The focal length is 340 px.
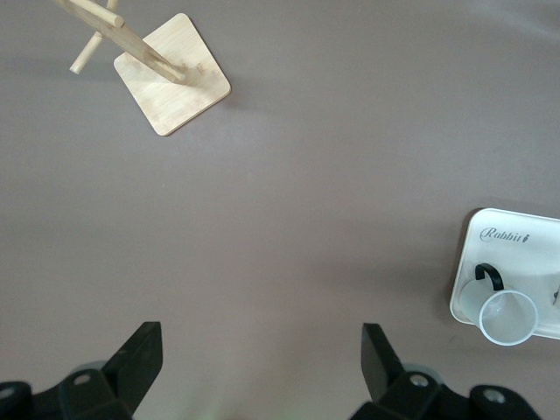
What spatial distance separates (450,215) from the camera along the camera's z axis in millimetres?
620

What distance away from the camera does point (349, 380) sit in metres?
0.669

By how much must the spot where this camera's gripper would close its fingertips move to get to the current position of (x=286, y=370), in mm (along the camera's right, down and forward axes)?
(18, 250, 508)

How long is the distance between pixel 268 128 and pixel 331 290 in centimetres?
32.7

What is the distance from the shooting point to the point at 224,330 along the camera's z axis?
2.188 feet

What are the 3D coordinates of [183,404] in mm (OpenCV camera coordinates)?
(-204, 393, 692)

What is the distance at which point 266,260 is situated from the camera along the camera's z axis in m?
0.646

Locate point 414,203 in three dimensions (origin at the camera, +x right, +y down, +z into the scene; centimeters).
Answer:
(24.1, -1.9, 62.0)

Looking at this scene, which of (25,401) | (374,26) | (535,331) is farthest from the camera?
(535,331)

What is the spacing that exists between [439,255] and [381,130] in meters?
0.257

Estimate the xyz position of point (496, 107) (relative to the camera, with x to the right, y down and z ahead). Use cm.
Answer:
(37.7, -18.8, 59.3)

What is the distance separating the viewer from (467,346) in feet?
2.132

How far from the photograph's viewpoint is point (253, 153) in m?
0.622

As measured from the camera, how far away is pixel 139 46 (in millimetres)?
439

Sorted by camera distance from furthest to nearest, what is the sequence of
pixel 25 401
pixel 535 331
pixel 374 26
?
1. pixel 535 331
2. pixel 374 26
3. pixel 25 401

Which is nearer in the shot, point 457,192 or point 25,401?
point 25,401

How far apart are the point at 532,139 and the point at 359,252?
366mm

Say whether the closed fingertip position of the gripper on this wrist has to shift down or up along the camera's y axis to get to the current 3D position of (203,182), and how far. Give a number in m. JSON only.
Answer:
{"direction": "up", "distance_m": 0.121}

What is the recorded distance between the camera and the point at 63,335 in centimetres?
68.3

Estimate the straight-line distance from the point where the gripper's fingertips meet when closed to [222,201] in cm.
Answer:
49.0

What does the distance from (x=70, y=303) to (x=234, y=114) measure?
0.498 meters

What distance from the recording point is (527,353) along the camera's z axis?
646 millimetres

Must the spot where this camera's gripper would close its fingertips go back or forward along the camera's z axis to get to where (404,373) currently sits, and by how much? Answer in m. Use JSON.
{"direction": "back", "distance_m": 0.051}

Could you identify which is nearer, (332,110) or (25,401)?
(25,401)

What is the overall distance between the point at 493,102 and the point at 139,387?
683mm

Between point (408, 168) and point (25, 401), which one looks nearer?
point (25, 401)

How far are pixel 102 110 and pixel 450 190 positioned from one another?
656mm
